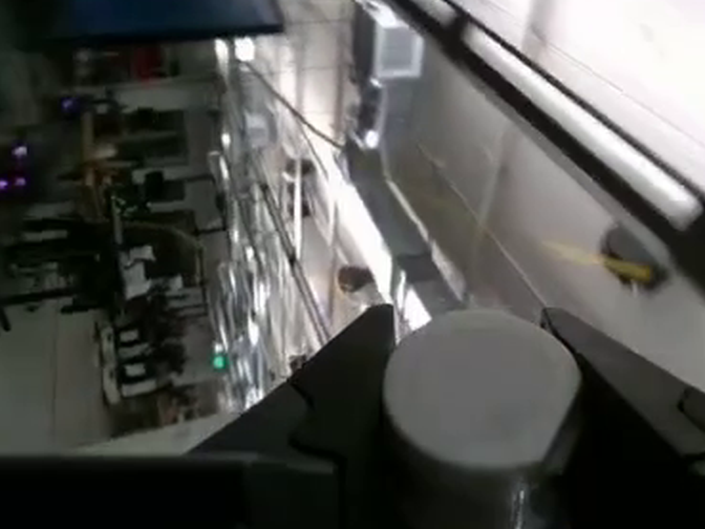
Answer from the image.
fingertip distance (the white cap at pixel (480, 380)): 25 millimetres
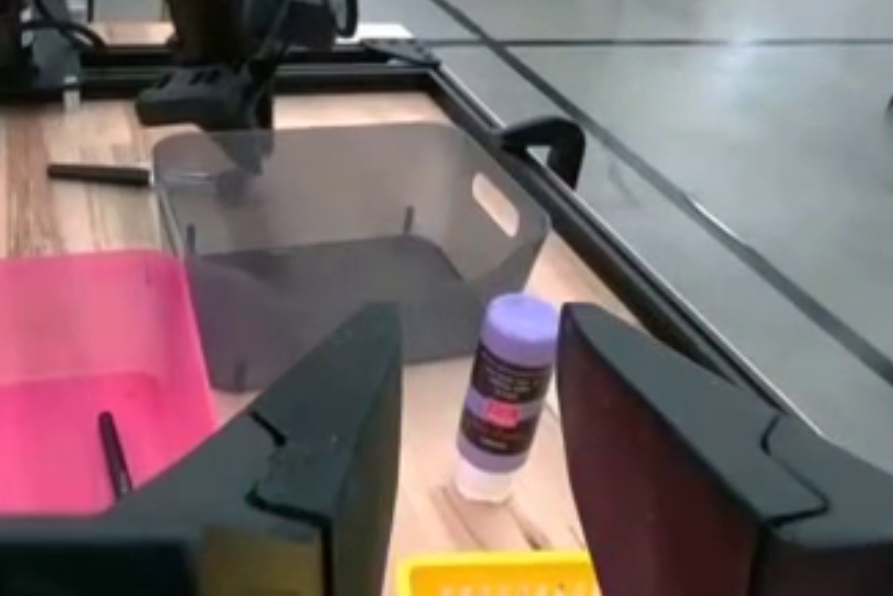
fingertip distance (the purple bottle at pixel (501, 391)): 274 millimetres
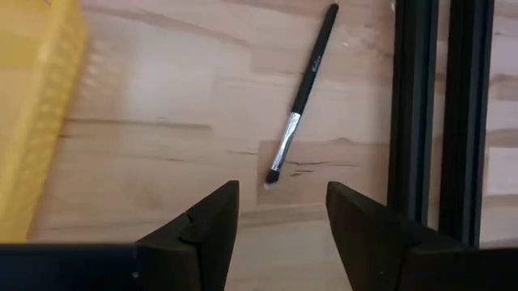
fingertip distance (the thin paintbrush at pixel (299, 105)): 86 millimetres
